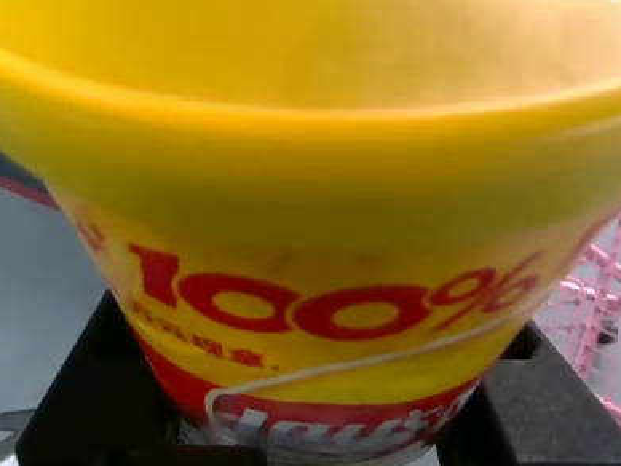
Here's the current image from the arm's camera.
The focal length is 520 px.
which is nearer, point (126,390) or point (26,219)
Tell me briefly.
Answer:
The nearer one is point (126,390).
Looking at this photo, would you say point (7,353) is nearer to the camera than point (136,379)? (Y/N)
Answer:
N
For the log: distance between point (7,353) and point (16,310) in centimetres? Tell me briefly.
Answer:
I get 10.2 cm.
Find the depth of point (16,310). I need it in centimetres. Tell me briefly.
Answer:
Point (16,310) sits about 120.0 cm away.
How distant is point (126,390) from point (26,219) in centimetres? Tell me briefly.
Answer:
Best guess: 136.0 cm.
